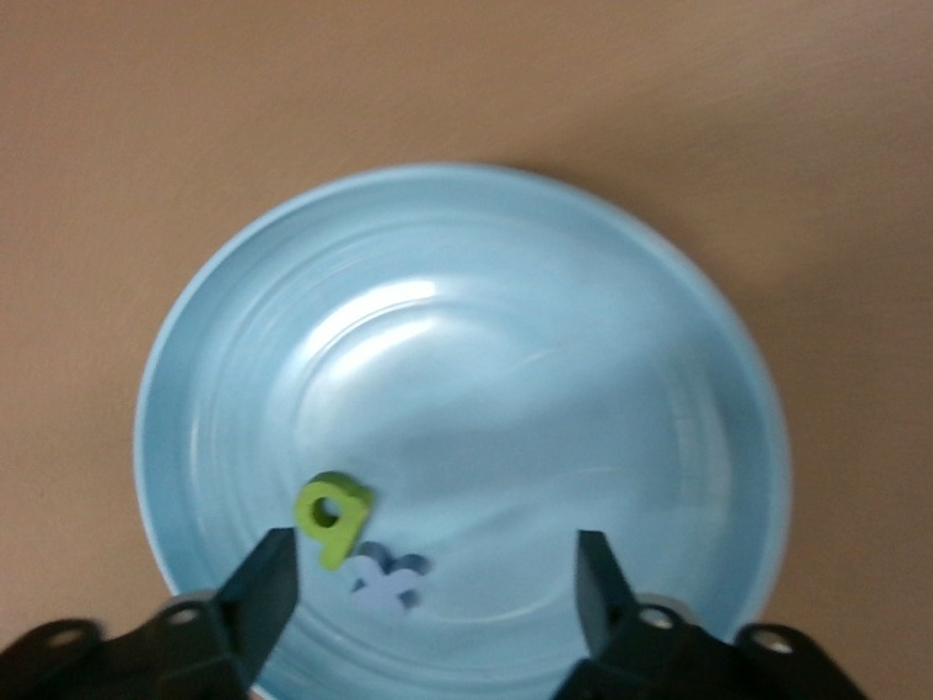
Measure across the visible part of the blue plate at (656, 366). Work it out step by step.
Physical size ≈ 19.4 cm
Edge pixels: (134, 433), (785, 433)
Apparent size = 785 − 134 = 651 px
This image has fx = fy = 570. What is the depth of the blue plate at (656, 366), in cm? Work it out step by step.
Depth = focal length × physical size ÷ apparent size = 570 × 19.4 ÷ 651 = 17.0 cm
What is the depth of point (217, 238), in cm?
19.0
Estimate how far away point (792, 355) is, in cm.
17.6
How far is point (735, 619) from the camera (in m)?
0.168
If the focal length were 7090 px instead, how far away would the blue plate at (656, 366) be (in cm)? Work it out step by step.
Depth = focal length × physical size ÷ apparent size = 7090 × 19.4 ÷ 651 = 211.3 cm
